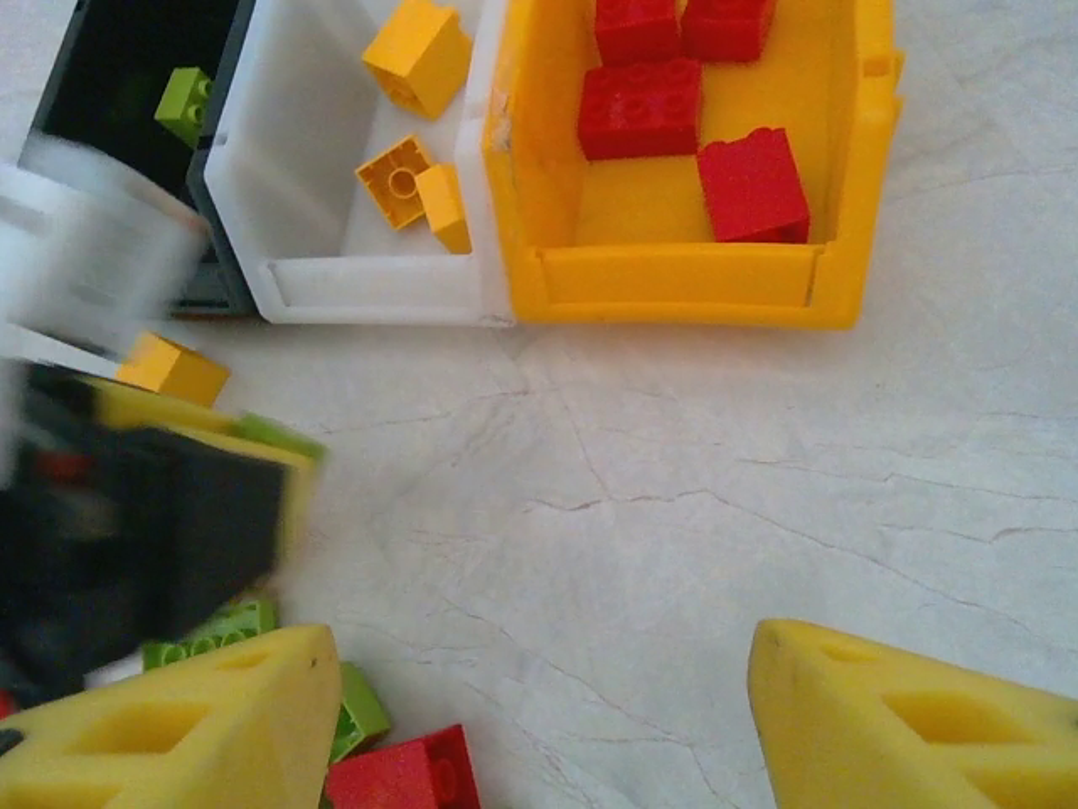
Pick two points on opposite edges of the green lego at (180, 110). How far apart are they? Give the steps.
True size ≈ 3.6 cm
Opposite edges: (175, 134), (191, 68)
Apparent size = √((191 - 175)² + (134 - 68)²) = 68 px
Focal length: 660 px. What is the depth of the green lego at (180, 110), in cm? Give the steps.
Depth = focal length · true size / apparent size = 660 · 3.6 / 68 = 34.9 cm
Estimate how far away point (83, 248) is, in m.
0.144
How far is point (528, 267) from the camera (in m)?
0.236
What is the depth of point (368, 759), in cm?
22.5
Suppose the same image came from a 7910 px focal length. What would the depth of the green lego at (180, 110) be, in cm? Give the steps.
Depth = focal length · true size / apparent size = 7910 · 3.6 / 68 = 418.8 cm
